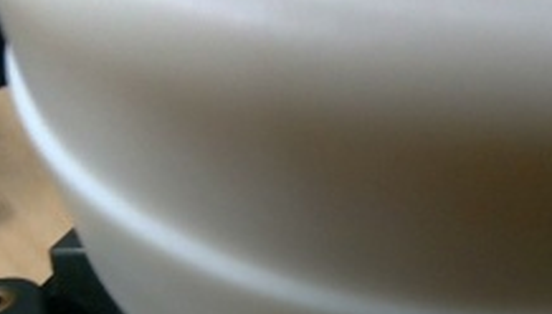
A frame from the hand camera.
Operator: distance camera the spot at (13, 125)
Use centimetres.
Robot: Around 42.7 cm.
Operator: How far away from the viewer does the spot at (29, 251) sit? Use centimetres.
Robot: Around 32.0 cm.
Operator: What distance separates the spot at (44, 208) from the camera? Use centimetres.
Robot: Around 34.8 cm.
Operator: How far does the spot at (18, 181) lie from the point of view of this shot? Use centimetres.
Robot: Around 37.3 cm.
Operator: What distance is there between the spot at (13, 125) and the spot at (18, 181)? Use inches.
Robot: Around 2.8 in.
